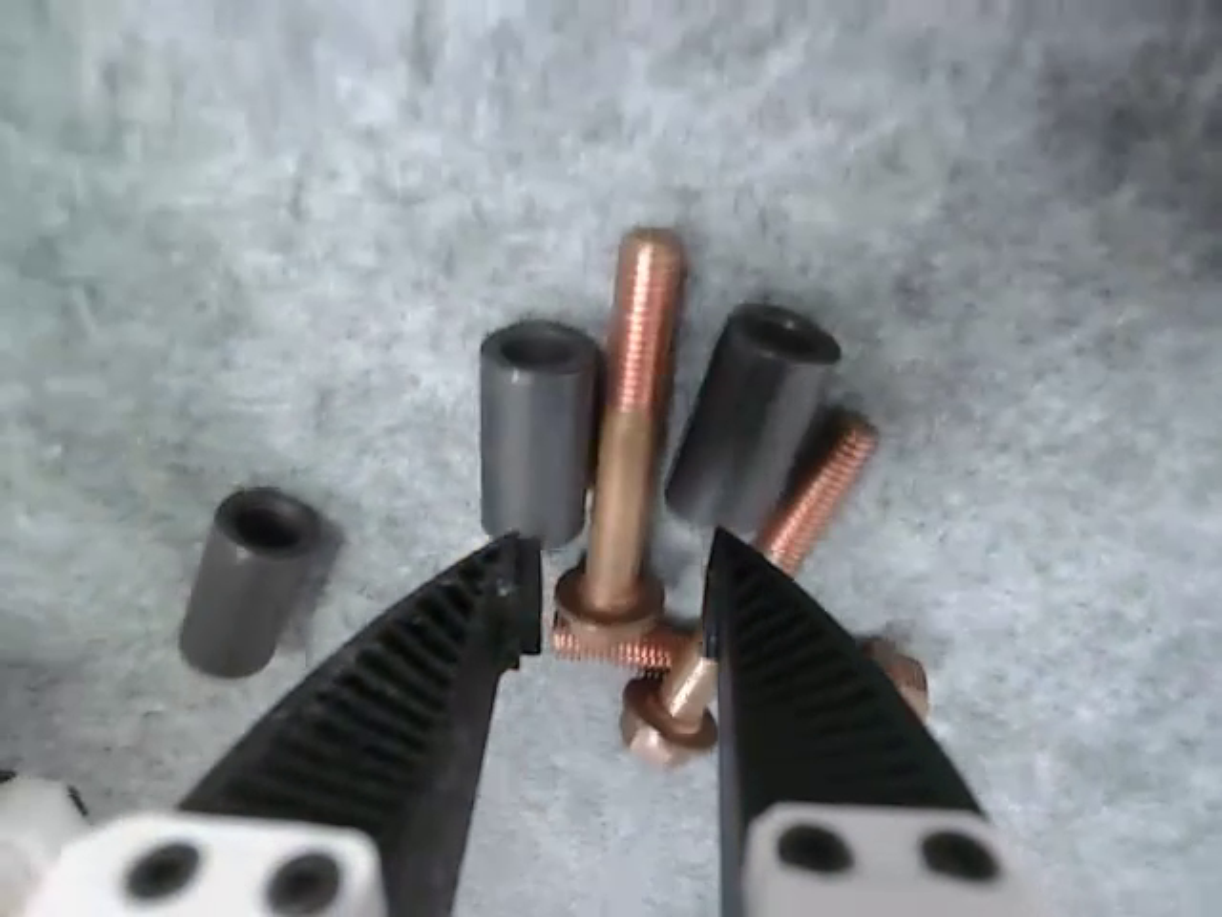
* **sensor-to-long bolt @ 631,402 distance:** 134 millimetres
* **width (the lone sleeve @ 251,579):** 18 millimetres
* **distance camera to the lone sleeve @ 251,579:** 144 millimetres
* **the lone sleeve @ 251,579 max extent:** 36 millimetres
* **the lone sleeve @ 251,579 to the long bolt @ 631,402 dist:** 70 millimetres
